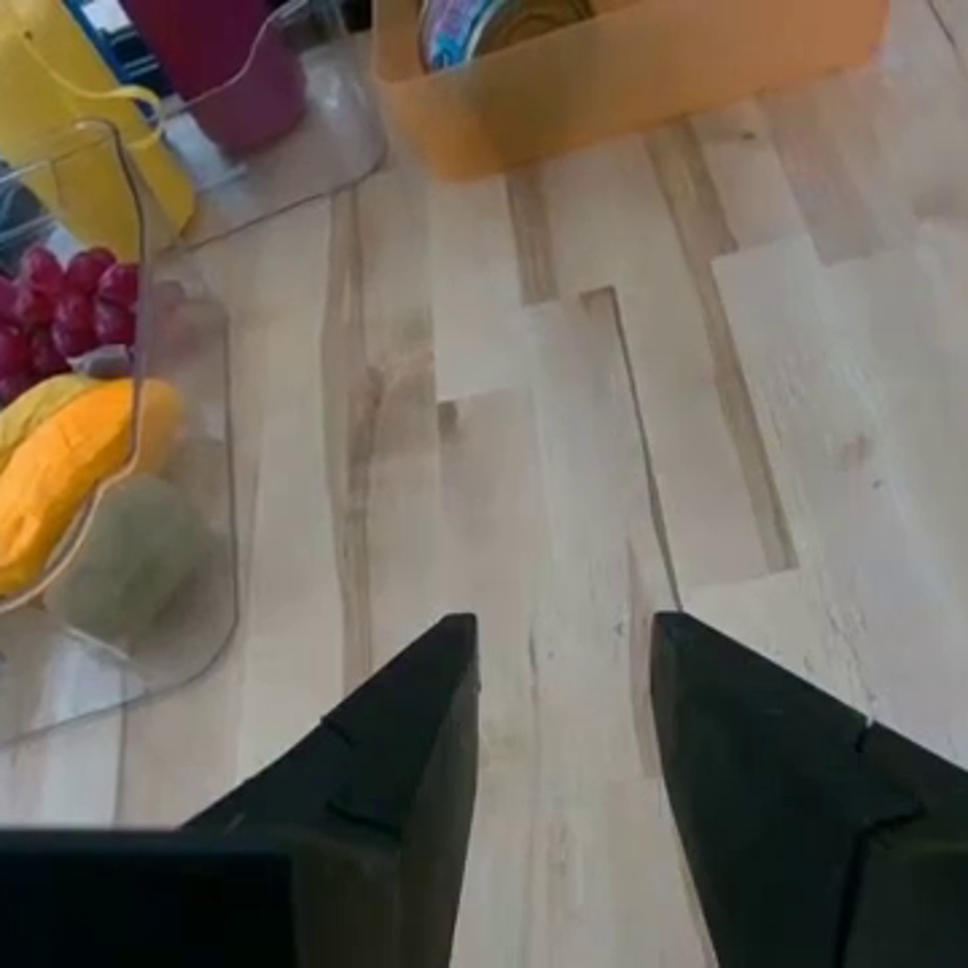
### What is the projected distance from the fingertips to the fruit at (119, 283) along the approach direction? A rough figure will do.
Approximately 14 inches.

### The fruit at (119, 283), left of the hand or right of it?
Left.

